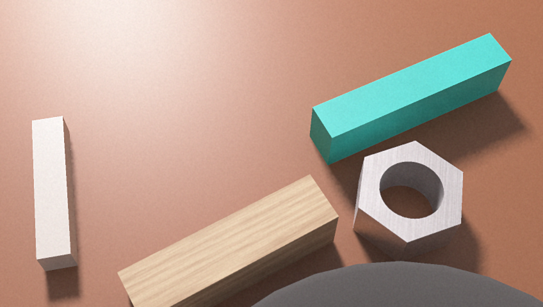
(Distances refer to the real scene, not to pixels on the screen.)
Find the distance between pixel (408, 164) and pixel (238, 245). about 76 mm
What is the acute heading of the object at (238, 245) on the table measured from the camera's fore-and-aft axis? about 59°
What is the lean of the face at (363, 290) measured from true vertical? about 70°
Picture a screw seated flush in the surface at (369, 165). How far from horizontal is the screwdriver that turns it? about 90°
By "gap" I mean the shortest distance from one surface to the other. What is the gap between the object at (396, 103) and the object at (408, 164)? about 12 mm
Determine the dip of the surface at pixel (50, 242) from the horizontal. about 0°
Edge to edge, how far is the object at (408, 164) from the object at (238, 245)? about 9 mm
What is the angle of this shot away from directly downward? about 30°
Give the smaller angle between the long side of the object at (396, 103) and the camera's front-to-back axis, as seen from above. about 62°
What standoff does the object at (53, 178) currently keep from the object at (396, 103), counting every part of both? about 102 mm
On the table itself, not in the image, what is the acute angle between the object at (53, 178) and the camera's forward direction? about 12°
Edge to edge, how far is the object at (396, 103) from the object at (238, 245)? about 19 mm
